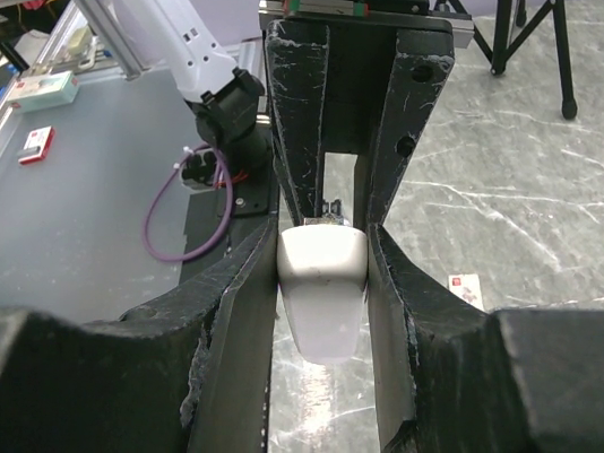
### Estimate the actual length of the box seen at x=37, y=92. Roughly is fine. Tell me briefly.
Roughly 13 centimeters at its longest.

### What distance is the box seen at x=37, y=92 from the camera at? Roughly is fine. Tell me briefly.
About 81 centimeters from the camera.

